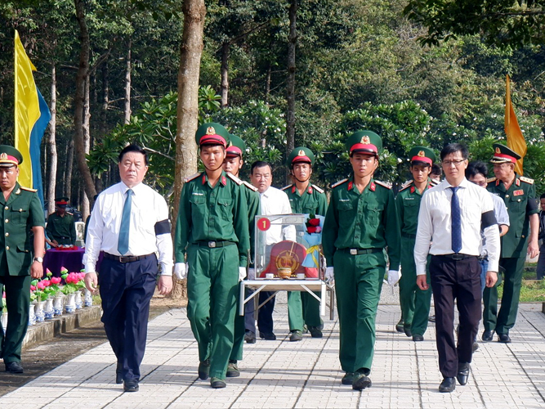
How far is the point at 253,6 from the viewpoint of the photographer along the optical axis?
3746cm

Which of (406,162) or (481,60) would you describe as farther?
(481,60)

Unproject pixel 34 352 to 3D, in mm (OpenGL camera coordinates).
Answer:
(-2552, -1592, -10238)

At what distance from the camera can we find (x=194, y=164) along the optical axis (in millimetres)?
15554

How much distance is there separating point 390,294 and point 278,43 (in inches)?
1004

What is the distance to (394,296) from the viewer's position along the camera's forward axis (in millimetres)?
16860

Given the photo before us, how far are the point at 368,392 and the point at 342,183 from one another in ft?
5.87

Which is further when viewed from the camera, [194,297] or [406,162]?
[406,162]

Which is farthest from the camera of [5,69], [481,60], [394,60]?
[481,60]

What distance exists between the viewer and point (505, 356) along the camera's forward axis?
32.1ft

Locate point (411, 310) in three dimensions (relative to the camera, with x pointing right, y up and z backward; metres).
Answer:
(1.68, -1.28, -11.63)

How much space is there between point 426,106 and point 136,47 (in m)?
17.1

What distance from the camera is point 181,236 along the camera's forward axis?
8.32 meters

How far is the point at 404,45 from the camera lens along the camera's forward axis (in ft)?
187

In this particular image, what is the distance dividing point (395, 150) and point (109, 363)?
30626 millimetres

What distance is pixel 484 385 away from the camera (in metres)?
8.09

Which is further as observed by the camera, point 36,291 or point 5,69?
point 5,69

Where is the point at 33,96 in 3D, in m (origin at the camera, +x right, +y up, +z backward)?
(-4.27, 1.93, -17.02)

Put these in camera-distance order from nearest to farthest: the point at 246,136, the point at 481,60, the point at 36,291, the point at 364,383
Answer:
the point at 364,383, the point at 36,291, the point at 246,136, the point at 481,60

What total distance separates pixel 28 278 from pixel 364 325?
11.1 feet

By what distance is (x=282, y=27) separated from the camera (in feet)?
129

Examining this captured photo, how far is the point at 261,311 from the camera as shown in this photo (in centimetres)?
1131

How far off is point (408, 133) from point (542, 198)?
1914cm
